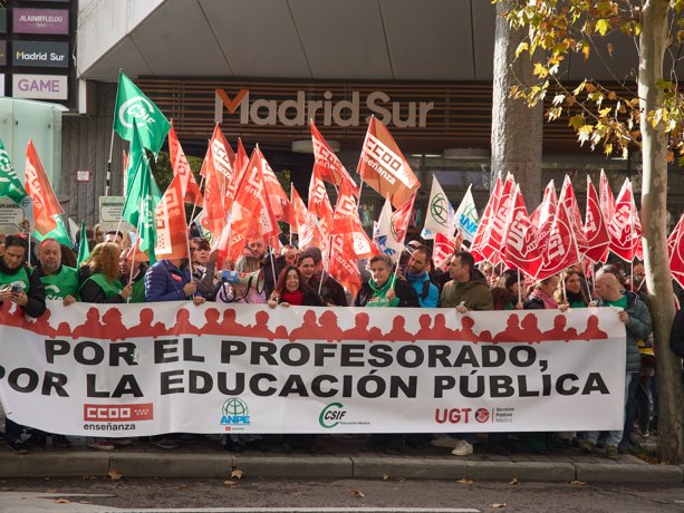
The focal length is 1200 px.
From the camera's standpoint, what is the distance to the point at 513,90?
12.3 m

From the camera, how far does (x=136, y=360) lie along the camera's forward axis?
9.80 m

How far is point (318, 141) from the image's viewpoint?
39.5 feet

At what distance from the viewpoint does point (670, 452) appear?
1046 cm

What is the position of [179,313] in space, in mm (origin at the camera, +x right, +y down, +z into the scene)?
(-1344, 474, 9874)

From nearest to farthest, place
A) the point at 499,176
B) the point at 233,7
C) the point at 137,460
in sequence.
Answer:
the point at 137,460 < the point at 499,176 < the point at 233,7

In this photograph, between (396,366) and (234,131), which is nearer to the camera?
(396,366)

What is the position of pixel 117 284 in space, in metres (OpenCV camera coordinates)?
(-1.90, 0.24, 10.12)

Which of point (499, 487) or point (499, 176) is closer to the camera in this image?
point (499, 487)

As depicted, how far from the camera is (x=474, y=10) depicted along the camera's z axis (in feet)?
61.8

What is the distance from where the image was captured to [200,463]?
9414 millimetres

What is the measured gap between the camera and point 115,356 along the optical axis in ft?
32.1

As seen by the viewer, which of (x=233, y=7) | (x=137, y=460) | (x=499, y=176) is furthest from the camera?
(x=233, y=7)

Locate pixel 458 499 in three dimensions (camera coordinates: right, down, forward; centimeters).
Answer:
(85, 178, 878)

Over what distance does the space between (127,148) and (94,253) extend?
11.8m

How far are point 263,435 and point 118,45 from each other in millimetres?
11495

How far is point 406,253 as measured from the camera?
41.9 ft

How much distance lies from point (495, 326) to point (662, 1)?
10.7 ft

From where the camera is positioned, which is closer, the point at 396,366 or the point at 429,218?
the point at 396,366

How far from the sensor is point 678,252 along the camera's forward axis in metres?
13.6

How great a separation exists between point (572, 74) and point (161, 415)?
1267 cm

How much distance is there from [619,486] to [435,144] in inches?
488

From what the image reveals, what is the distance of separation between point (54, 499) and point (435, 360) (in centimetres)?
355
